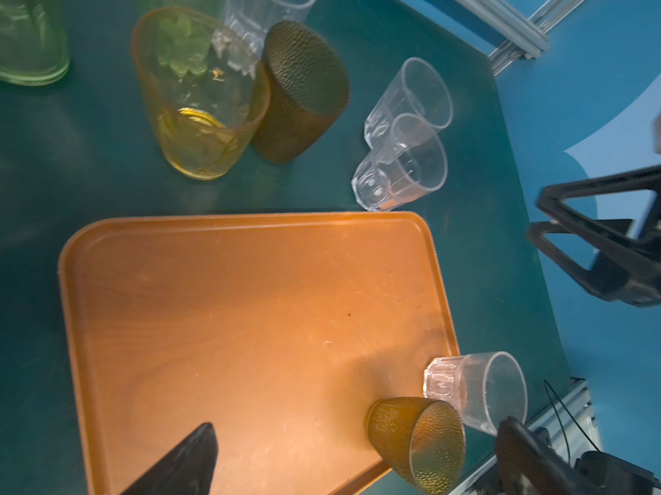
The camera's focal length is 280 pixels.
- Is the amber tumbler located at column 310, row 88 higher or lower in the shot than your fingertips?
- The amber tumbler located at column 310, row 88 is higher in the shot.
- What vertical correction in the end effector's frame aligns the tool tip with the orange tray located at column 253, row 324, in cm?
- It's 6.6 centimeters down in the gripper's frame.
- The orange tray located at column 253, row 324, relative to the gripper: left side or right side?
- Left, judging by the image.
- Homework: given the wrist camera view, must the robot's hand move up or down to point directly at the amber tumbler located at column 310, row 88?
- Move up in the image.
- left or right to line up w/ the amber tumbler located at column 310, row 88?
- Going by the photo, left.
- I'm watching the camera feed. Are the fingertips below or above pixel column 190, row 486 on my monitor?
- In the picture, the fingertips are above pixel column 190, row 486.
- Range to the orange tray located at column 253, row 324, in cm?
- Around 25.5 centimeters.
